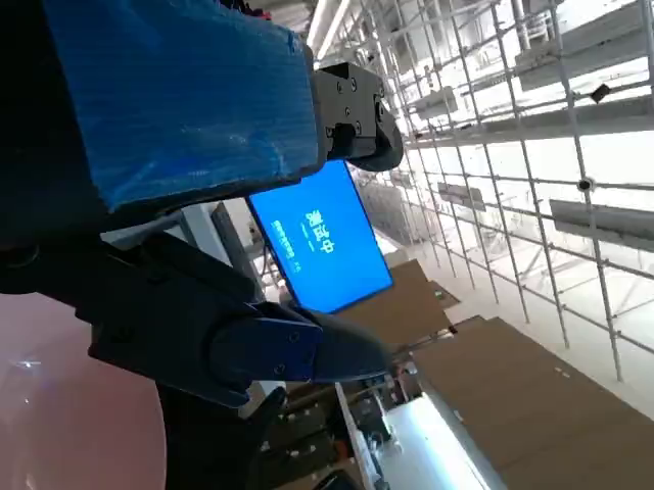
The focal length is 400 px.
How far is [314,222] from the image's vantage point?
138.4 centimetres

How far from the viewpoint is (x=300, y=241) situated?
1.390 m

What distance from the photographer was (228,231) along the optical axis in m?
1.260

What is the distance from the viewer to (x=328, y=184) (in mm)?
1360

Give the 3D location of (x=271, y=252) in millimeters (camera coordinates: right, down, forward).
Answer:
(-187, 17, 1386)

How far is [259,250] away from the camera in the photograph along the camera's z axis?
148.7cm

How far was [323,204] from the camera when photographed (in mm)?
1376

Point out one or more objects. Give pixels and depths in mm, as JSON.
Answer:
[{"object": "blue screen", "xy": [322, 237], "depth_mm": 1403}]

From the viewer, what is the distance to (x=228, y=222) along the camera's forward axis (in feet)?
4.238

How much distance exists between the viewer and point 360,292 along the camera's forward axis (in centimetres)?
146.6
